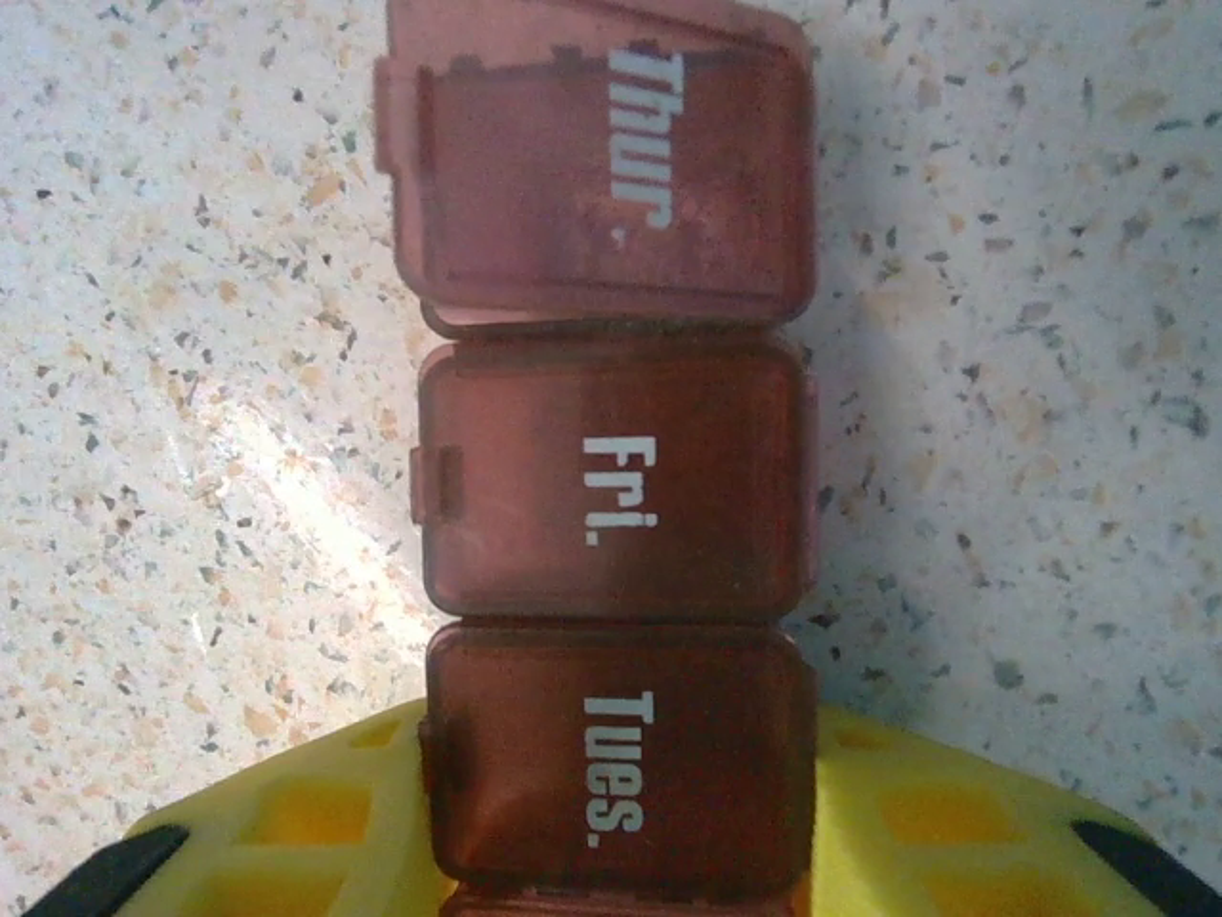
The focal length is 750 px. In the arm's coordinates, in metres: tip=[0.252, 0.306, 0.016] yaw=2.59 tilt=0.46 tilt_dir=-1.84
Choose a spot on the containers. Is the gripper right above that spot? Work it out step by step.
Containers: at (611, 478)
Going straight down, the gripper lands at: (624, 743)
Offset right in the image ≈ 0.002 m
Offset up in the image ≈ 0.034 m
Image right, in the arm's axes = (cos(yaw), sin(yaw)) = (cos(2.59), sin(2.59)) = (-0.852, 0.524)
Image up, in the arm's axes = (-sin(yaw), cos(yaw)) = (-0.524, -0.852)
Move = offset right × image right + offset up × image up = 0.002 × (-0.852, 0.524) + 0.034 × (-0.524, -0.852) = (-0.020, -0.028) m
Target = tip + move = (0.252, 0.306) + (-0.020, -0.028) = (0.232, 0.278) m
Distance to move = √((-0.020)² + (-0.028)²) = 0.034 m
Lined up (within 0.02 m)? 0.034 ≥ 0.02, so no
